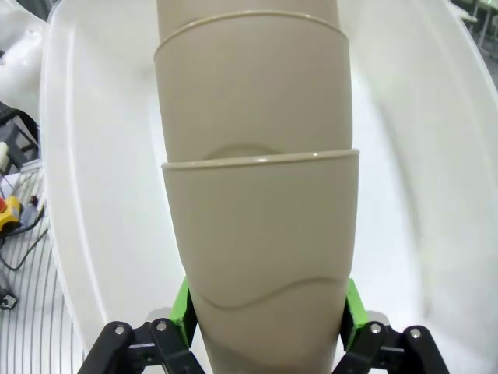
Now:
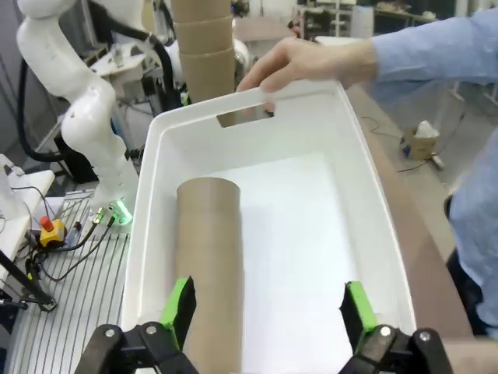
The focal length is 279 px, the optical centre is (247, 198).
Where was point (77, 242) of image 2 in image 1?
[33, 220]
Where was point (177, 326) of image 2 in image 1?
on the gripper
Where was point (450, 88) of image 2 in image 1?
hidden
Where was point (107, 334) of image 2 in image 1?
on the gripper
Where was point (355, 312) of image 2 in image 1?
on the gripper
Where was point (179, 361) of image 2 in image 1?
on the gripper
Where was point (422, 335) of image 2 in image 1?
on the gripper
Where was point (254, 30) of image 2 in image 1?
out of view
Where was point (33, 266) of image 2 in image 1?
out of view
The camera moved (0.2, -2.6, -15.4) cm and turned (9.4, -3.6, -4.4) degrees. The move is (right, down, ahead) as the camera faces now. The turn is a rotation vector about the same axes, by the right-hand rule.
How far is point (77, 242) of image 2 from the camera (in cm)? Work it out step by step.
Same point in image 1: (33, 220)
Lens distortion: too large to triangulate
Depth by eye ≈ 74.5 cm
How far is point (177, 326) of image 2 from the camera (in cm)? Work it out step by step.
Same point in image 1: it moves with the camera, so can't triangulate
Depth by eye ≈ 11.4 cm
